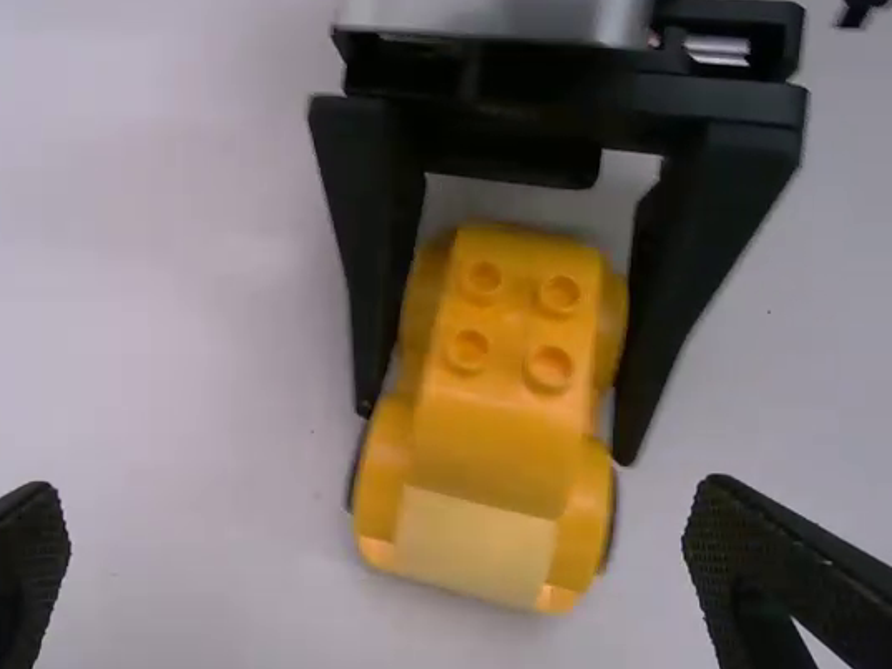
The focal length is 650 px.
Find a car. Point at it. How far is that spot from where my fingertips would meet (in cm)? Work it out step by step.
Where the fingertips would meet: pixel (378, 515), depth ≈ 9.5 cm
Car: pixel (502, 417), depth ≈ 13.8 cm
Ahead = object depth - fingertip depth = 13.8 - 9.5 = 4.3 cm
Right of the fingertips ≈ 2.7 cm
Down from the fingertips ≈ -0.5 cm
Distance = √(ahead² + right² + down²) = √(4.3² + 2.7² + (-0.5)²) = 5.1 cm
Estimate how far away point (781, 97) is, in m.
0.130
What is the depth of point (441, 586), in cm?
15.4
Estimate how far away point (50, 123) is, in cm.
25.2
